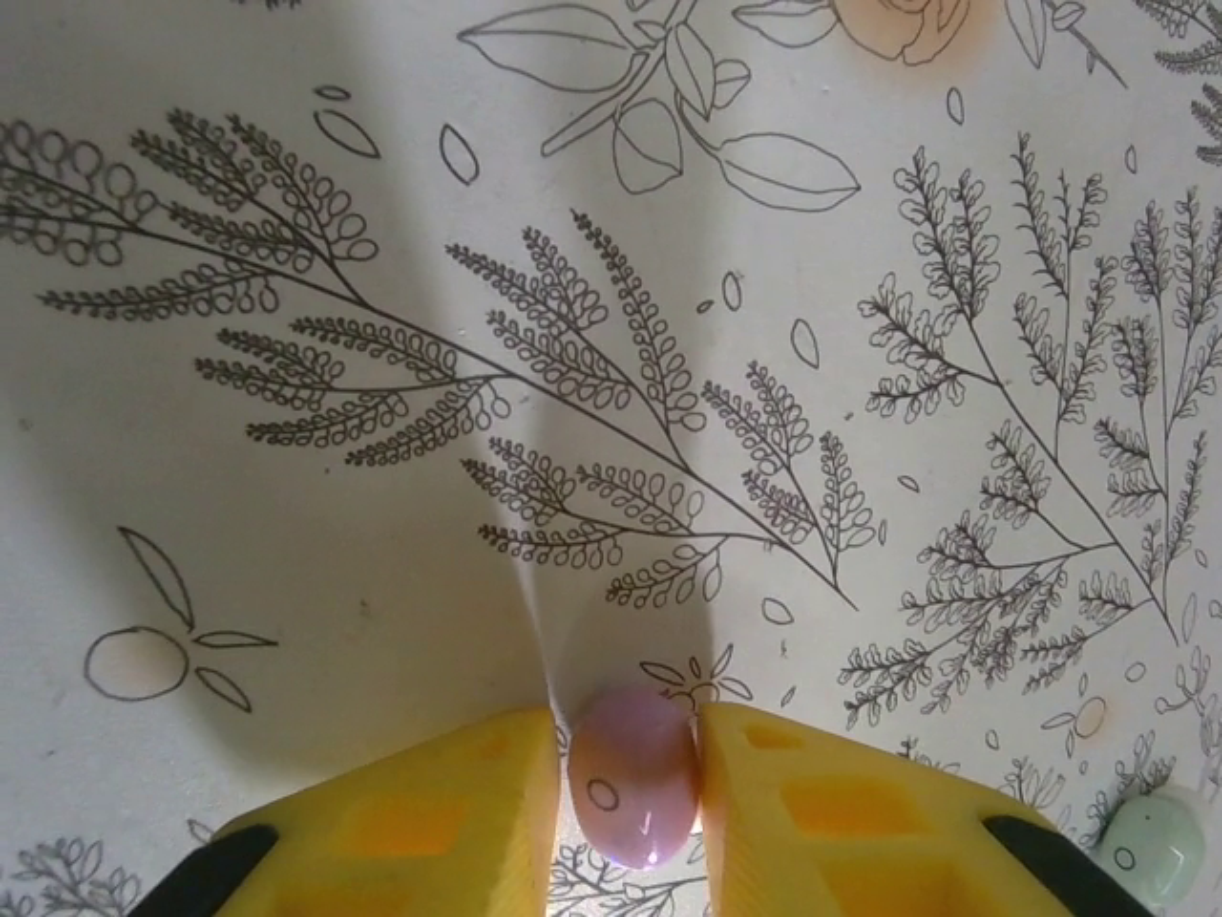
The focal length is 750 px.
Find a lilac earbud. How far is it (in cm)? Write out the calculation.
Location: (634, 768)
Endpoints: (634, 688), (634, 868)
Size in pixels = 868 - 688 = 180 px
Real size ≈ 2.0 cm
Distance = focal length · real size / size in pixels = 750 · 2.0 / 180 = 8.3 cm
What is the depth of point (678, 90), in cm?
8.0
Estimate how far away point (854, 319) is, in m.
0.097
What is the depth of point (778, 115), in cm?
8.6
